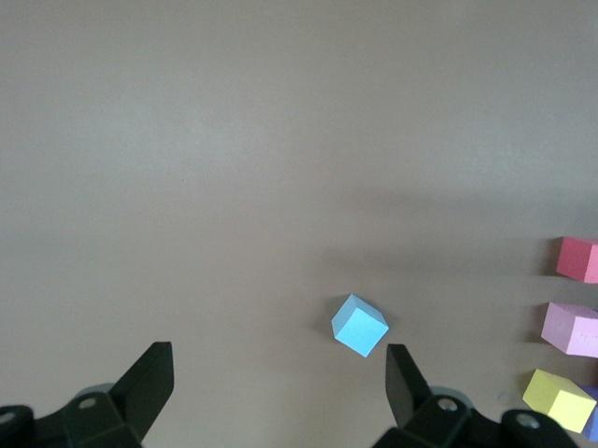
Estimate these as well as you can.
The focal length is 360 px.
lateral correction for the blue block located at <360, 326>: right
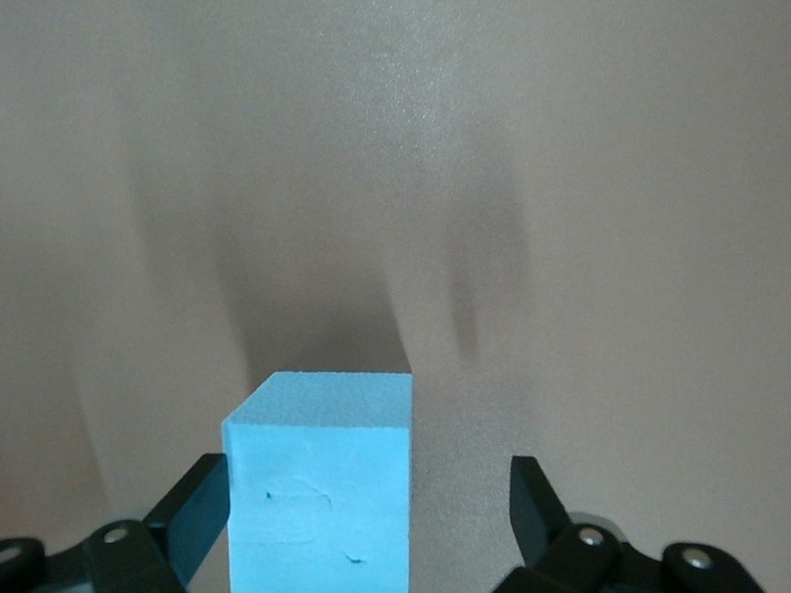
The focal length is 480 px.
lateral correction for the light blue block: left
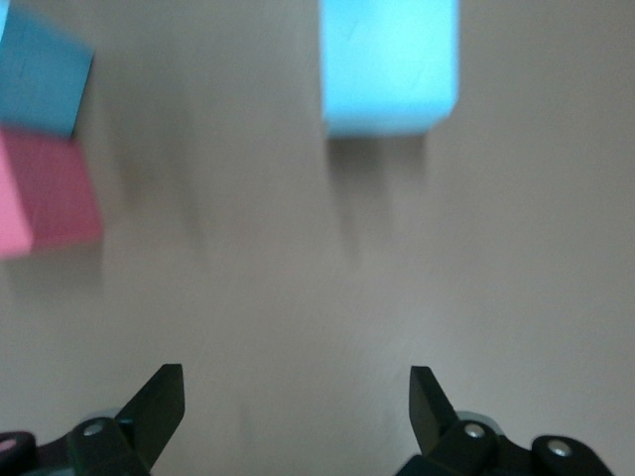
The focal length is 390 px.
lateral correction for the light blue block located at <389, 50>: right
